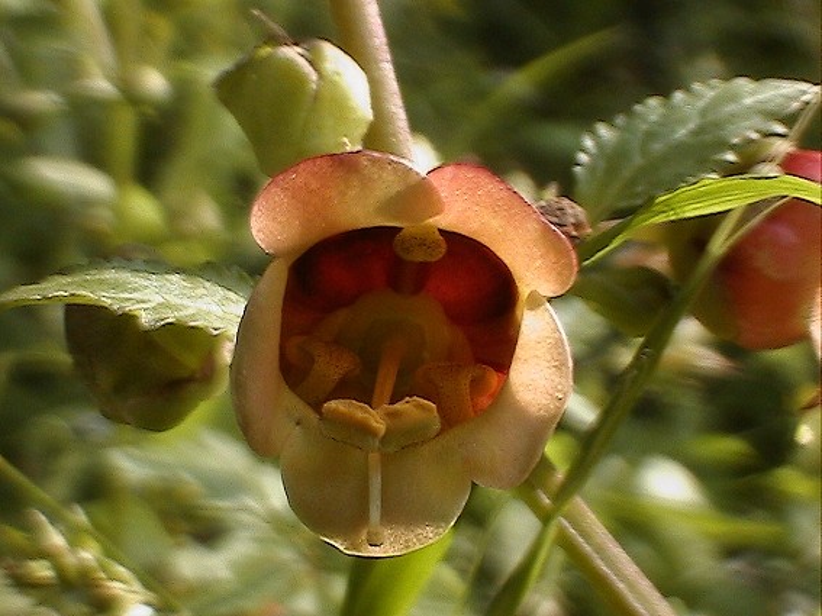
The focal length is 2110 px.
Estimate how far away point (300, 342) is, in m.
0.08
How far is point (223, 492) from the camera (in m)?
0.11
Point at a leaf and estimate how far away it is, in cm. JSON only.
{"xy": [679, 138], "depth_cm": 8.4}
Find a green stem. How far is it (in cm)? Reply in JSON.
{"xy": [596, 445], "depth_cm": 8.0}
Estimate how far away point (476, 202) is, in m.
0.07
